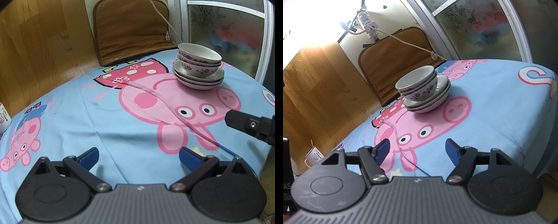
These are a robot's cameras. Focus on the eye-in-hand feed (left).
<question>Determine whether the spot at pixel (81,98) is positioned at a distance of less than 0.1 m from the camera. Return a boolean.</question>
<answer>False</answer>
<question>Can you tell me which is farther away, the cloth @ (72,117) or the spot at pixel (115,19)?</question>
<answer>The spot at pixel (115,19)</answer>
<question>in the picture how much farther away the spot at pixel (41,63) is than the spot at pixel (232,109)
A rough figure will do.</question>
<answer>Around 0.15 m</answer>
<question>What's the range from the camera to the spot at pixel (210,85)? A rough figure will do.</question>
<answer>Around 0.21 m</answer>
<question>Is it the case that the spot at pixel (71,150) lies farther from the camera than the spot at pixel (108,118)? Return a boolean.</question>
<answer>False</answer>
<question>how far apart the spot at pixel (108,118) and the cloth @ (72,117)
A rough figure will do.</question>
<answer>Around 0.08 m</answer>
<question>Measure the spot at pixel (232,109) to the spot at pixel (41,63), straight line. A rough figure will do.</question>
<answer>Around 0.60 m</answer>
